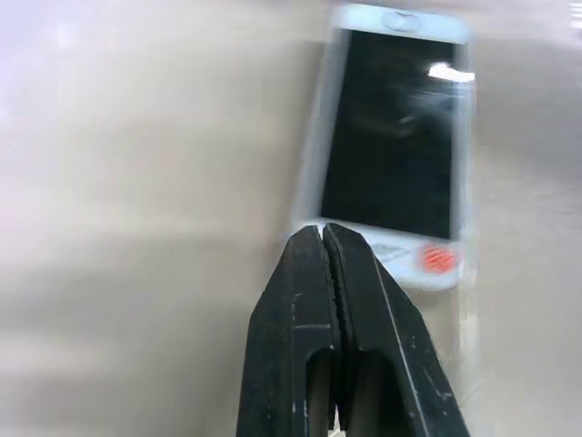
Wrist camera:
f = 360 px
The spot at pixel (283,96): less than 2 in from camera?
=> No
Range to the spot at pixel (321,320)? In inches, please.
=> 2.4 in
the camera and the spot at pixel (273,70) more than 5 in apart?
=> Yes
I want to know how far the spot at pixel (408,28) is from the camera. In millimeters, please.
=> 156 mm
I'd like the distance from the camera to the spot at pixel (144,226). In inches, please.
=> 4.9 in
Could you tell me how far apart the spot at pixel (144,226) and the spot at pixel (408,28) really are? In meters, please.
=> 0.138 m
